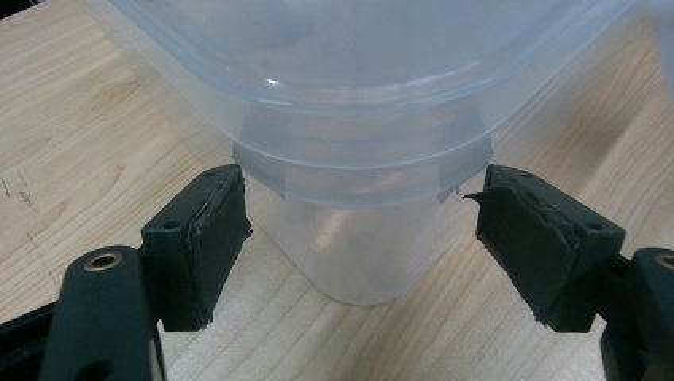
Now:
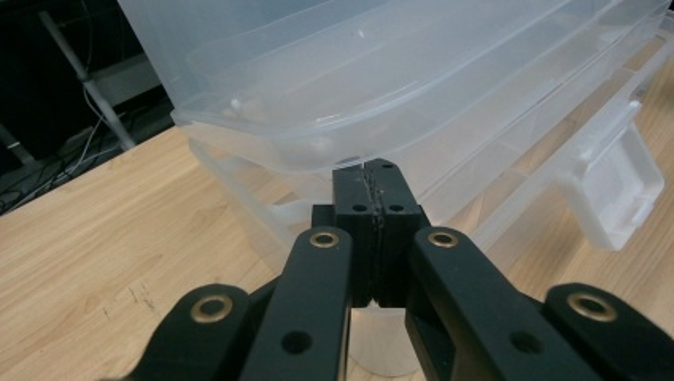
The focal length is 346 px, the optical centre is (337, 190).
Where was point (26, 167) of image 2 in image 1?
out of view
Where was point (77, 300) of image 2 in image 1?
out of view
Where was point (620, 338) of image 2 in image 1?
on the gripper
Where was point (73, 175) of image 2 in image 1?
hidden
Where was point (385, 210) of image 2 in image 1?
on the gripper
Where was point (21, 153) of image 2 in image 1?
out of view
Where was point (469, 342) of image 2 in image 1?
on the gripper
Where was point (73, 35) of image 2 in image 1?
out of view
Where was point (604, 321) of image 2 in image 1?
on the gripper
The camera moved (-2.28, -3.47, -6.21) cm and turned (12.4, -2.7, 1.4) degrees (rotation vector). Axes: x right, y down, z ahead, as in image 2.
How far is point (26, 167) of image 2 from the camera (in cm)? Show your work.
Same point in image 1: out of view, so can't triangulate
Depth: about 160.6 cm
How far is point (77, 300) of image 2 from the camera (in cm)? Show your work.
Same point in image 1: out of view, so can't triangulate
Depth: about 26.0 cm
